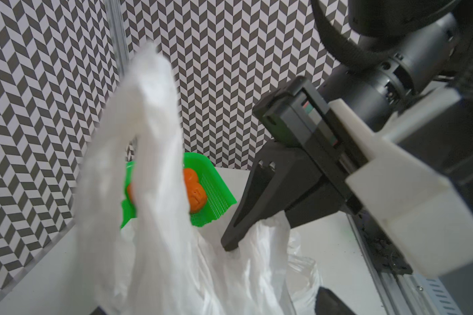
Input: Is the separation between the green basket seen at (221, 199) and the tool tip below 890 millimetres? (Y/N)
Output: Y.
